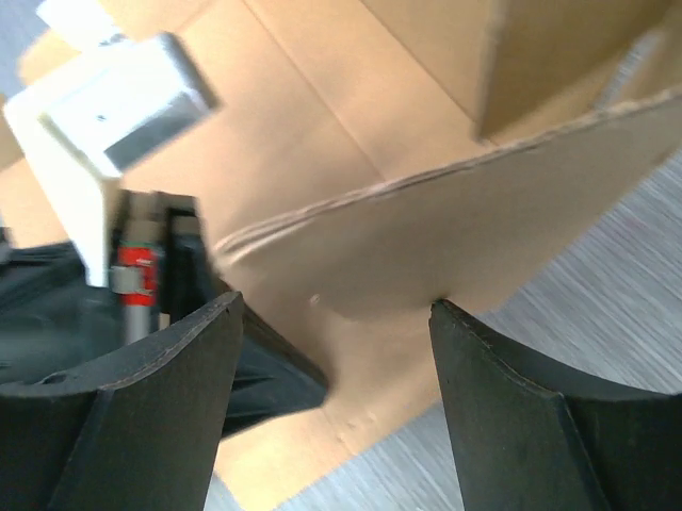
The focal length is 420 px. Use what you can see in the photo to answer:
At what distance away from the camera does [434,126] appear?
236 millimetres

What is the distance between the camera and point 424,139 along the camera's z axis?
236mm

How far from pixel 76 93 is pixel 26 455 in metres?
0.097

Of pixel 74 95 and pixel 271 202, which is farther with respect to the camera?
pixel 271 202

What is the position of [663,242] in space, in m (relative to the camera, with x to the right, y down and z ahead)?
(0.151, -0.006, 0.195)

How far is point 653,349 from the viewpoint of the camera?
0.188 metres

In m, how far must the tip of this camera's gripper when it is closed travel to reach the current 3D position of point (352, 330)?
0.082

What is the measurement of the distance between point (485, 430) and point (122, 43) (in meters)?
0.139

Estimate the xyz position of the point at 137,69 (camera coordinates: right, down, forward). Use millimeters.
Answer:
(-57, -52, 115)

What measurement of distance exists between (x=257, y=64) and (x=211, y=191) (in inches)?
3.60

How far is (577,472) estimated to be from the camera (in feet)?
0.200

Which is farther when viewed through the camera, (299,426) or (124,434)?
(299,426)

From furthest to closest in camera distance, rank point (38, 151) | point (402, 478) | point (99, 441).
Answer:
point (402, 478)
point (38, 151)
point (99, 441)

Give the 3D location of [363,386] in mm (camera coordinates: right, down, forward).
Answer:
(11, 70, 220)

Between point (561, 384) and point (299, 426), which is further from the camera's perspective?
point (299, 426)

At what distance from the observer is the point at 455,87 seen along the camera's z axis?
0.777ft

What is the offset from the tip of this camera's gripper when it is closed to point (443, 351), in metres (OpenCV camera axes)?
(0.034, 0.012, -0.019)

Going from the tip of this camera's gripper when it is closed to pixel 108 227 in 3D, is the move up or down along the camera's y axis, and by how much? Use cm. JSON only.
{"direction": "up", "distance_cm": 2.6}

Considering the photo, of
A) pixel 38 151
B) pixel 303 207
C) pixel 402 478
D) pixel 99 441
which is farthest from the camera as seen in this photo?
pixel 303 207

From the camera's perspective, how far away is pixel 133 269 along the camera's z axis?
0.126m

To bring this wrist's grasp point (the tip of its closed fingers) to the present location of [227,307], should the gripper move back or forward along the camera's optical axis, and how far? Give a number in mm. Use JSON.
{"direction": "back", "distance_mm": 19}

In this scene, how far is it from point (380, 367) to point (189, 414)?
135mm

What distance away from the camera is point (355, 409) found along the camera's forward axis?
220mm

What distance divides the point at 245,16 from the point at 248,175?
4.69 inches

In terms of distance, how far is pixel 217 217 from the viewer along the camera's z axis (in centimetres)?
26.5

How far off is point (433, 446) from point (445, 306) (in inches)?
4.28

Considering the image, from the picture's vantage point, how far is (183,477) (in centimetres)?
9.7
